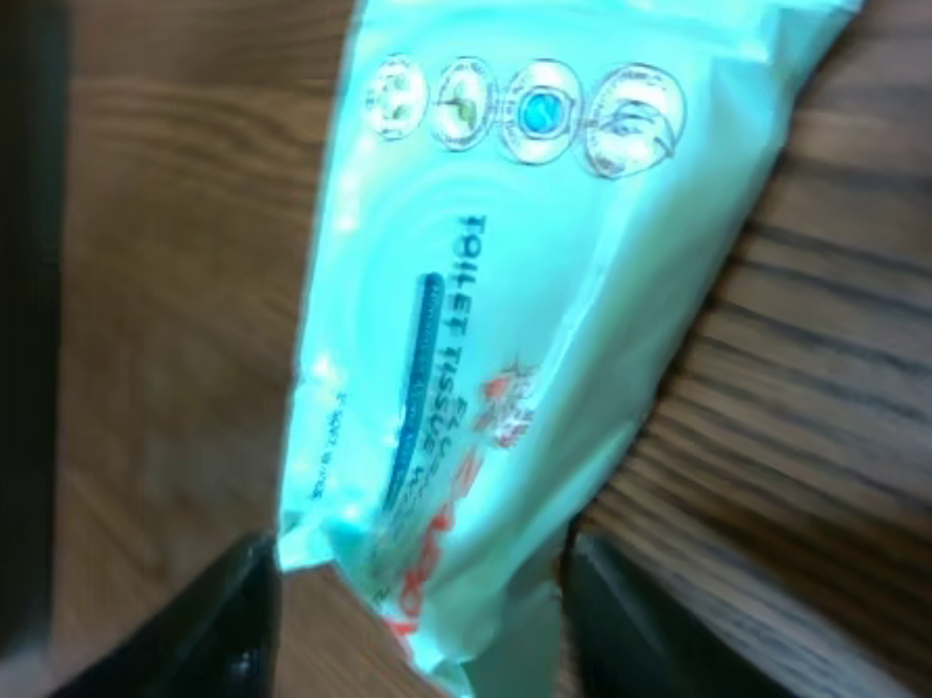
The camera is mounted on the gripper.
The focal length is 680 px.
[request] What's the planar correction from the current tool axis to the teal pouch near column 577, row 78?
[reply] Right by 2.1 cm, then up by 6.3 cm.
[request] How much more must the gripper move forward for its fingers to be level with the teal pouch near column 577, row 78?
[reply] Approximately 2.6 cm.
